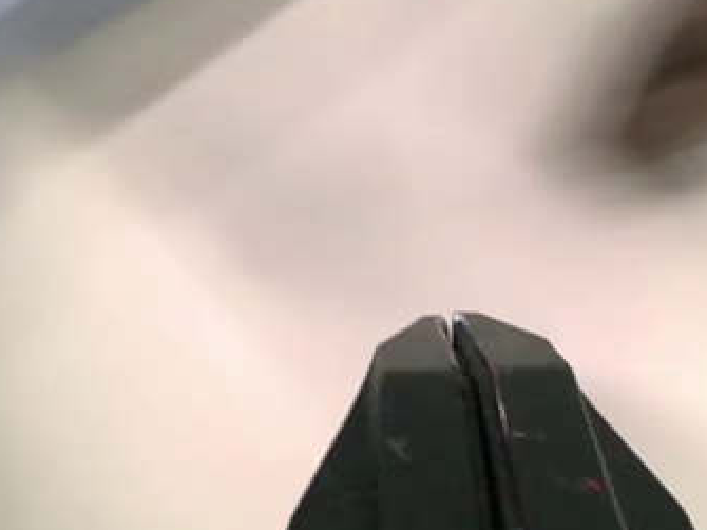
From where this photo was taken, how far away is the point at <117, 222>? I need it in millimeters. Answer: around 139 millimeters
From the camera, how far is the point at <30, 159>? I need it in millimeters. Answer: around 142 millimeters
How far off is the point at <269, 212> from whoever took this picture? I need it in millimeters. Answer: around 137 millimeters
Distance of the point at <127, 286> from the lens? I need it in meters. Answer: around 0.136 meters
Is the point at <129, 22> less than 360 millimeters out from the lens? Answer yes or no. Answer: yes
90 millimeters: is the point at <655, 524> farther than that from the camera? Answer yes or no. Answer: no
